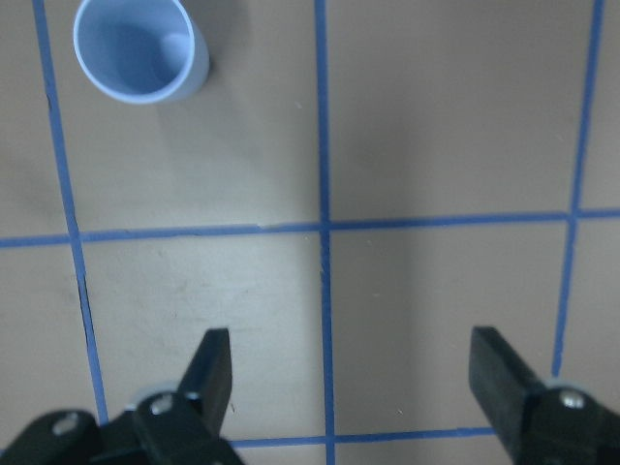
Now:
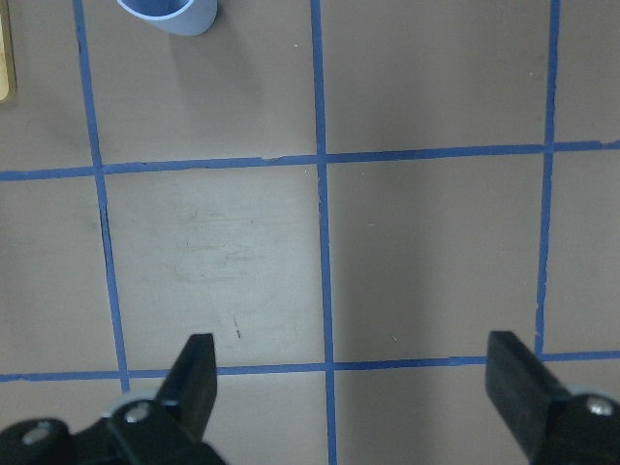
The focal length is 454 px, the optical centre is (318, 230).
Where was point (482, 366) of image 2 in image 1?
[492, 437]
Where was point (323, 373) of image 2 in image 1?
[323, 446]
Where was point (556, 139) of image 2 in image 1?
[581, 207]
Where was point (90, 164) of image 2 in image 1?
[65, 231]
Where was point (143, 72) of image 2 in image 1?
[123, 130]
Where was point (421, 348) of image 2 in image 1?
[428, 420]
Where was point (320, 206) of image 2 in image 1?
[322, 277]
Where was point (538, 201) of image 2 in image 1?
[558, 272]
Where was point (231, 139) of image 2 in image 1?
[223, 206]
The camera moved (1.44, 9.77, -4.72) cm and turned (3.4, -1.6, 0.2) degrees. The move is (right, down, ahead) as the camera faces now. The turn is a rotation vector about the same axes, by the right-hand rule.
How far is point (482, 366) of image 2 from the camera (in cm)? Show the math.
Match in image 1: (492, 437)
Lens distortion: small
With the camera's turn undone = (492, 437) rotated by (-3.4, 1.6, -0.2) degrees = (513, 472)
Parallax in y = 472 − 366 = 106 px
Pixels from centre = 472 − 230 = 242 px
Depth = (focal length × move down − pixels from centre × move ahead) / parallax = (454 × 9.77 − 242 × (-4.72)) / 106 = (4435.58 − (-1142.24)) / 106 = 5577.82 / 106 = 52.6 cm
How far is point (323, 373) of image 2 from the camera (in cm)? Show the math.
Match in image 1: (323, 446)
Lens distortion: small
With the camera's turn undone = (323, 446) rotated by (-3.4, 1.6, -0.2) degrees = (337, 480)
Parallax in y = 480 − 373 = 107 px
Pixels from centre = 480 − 230 = 250 px
Depth = (focal length × move down − pixels from centre × move ahead) / parallax = (454 × 9.77 − 250 × (-4.72)) / 107 = (4435.58 − (-1180)) / 107 = 5615.58 / 107 = 52.5 cm
